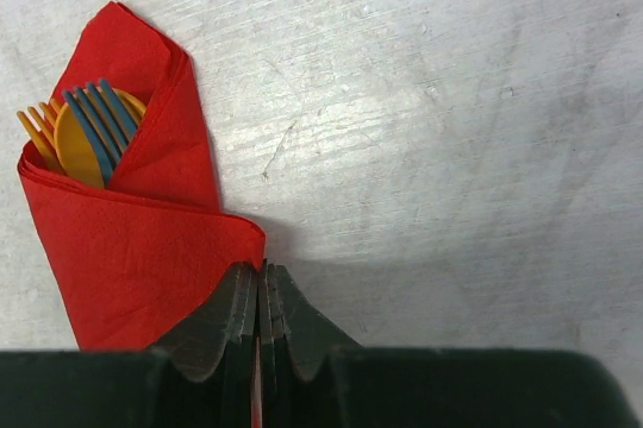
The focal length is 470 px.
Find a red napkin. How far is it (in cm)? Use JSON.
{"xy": [141, 249], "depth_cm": 15.9}
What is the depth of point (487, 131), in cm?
13.0
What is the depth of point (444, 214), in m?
0.137
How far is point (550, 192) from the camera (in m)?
0.126
